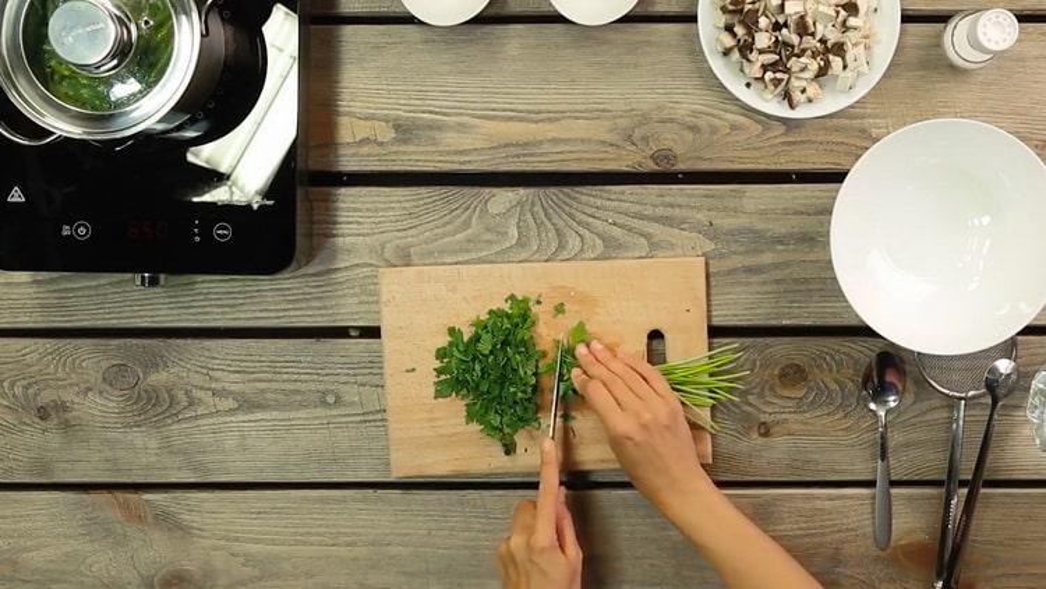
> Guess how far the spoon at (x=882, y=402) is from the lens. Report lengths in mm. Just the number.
1271
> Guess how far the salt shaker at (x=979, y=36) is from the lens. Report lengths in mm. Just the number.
1222
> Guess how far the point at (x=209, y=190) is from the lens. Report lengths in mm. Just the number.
1218
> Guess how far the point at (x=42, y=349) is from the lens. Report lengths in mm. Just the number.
1296
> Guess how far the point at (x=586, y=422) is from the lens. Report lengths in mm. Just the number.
1290
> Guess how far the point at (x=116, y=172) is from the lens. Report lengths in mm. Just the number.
1216
